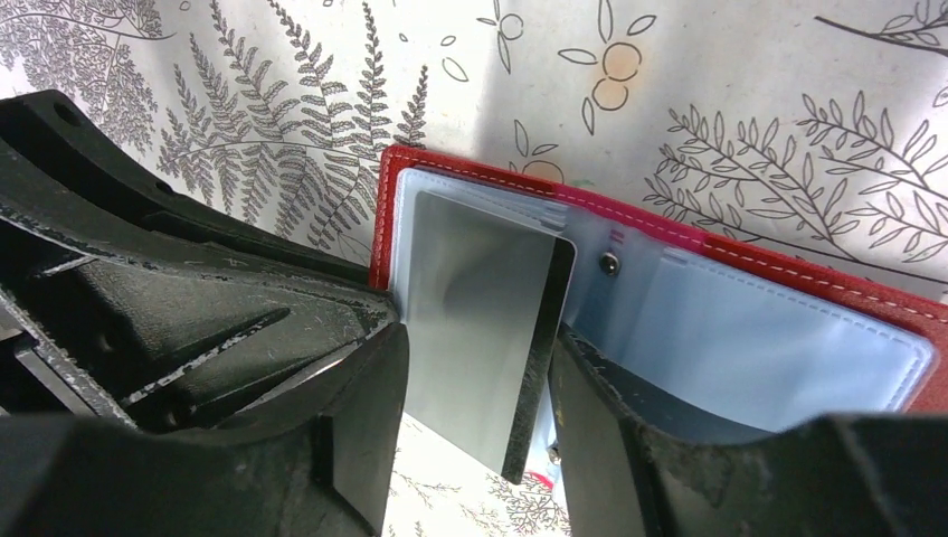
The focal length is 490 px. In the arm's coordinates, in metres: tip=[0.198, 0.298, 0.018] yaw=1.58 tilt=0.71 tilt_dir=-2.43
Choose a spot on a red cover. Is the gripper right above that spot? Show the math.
Red cover: pixel (900, 308)
Where the gripper would land: (476, 332)
Offset right in the picture ≈ 0.100 m
Offset up in the picture ≈ 0.024 m
Picture right, in the arm's axes = (cos(yaw), sin(yaw)) = (cos(1.58), sin(1.58)) = (-0.009, 1.000)
Picture up, in the arm's axes = (-sin(yaw), cos(yaw)) = (-1.000, -0.009)
Move = offset right * picture right + offset up * picture up = 0.100 * (-0.009, 1.000) + 0.024 * (-1.000, -0.009) = (-0.025, 0.100) m
Goal = tip + move = (0.198, 0.298) + (-0.025, 0.100) = (0.173, 0.398) m
Distance to move = sqrt((-0.025)^2 + 0.100^2) = 0.103 m
Lined up (within 0.02 m)? 0.103 >= 0.02, so no
